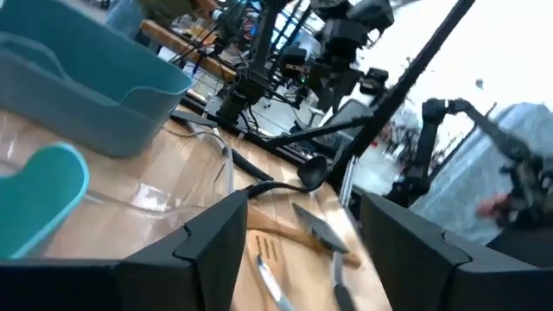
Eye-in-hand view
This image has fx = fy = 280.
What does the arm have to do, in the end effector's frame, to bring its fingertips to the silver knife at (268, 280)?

left: 0.9 inches, down: 7.4 inches, forward: 6.3 inches

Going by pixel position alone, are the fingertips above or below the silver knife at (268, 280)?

above

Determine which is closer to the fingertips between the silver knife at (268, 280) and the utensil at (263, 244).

the silver knife

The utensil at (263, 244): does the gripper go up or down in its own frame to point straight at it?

down

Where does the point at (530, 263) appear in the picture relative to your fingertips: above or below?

below

